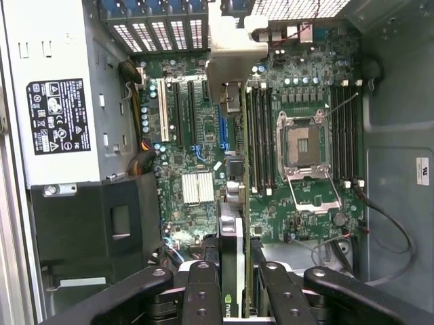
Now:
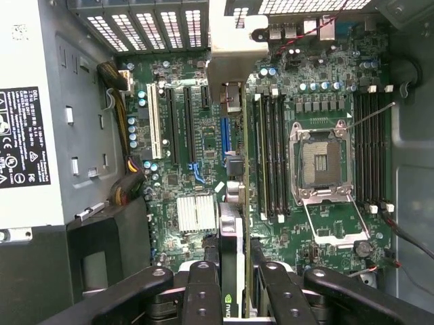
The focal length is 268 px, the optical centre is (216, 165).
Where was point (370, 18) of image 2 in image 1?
[342, 24]
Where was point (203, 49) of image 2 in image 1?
[203, 50]
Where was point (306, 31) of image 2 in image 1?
[288, 35]
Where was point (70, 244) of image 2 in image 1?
[104, 196]
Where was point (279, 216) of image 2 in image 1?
[267, 189]
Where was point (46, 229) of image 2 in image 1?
[87, 184]
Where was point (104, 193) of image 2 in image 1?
[124, 165]
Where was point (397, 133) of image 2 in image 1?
[367, 120]
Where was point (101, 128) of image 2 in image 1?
[121, 114]
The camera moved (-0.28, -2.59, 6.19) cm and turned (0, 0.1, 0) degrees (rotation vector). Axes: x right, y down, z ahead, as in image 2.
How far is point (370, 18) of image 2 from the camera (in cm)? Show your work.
In image 1: (342, 24)
Lens distortion: small
Corrected for the turn = (342, 24) rotated by (0, -0.1, 0) degrees = (341, 24)
Parallax in x = 341 - 370 = -29 px
Pixels from centre = 341 - 216 = 125 px
Depth = (focal length × move right - pixels from centre × move ahead) / parallax = (268 × (-0.28) - 125 × 6.19) / (-29) = (-75.04 - 773.75) / (-29) = -848.79 / (-29) = 29.3 cm
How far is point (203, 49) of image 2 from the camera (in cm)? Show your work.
In image 1: (203, 50)
Lens distortion: small
Corrected for the turn = (203, 50) rotated by (0, -0.1, 0) degrees = (203, 50)
Parallax in y = 50 - 49 = 1 px, too small to triangulate
Depth by eye ≈ 31.0 cm
